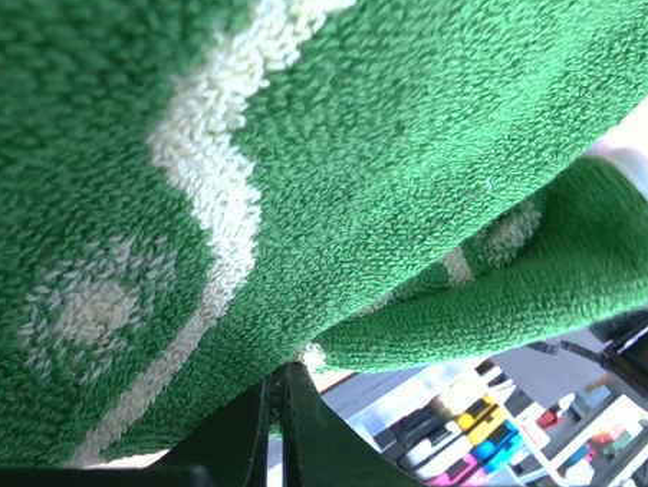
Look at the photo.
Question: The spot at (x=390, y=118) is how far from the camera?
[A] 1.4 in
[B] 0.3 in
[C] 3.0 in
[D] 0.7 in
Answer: [C] 3.0 in

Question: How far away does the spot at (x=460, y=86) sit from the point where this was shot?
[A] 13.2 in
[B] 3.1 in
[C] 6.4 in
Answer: [B] 3.1 in

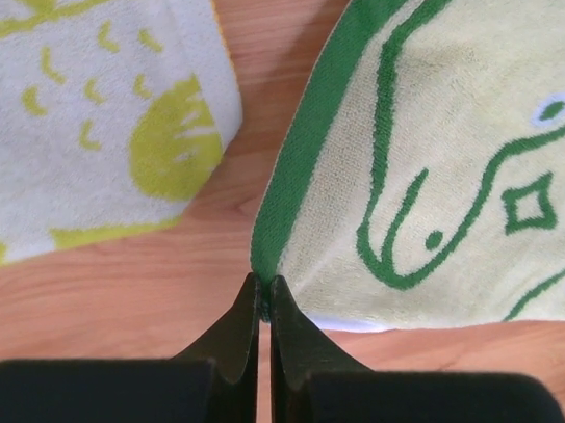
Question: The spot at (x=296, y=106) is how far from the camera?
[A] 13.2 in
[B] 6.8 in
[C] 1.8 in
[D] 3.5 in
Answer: [B] 6.8 in

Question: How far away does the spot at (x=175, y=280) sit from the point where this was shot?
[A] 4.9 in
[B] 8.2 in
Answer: [B] 8.2 in

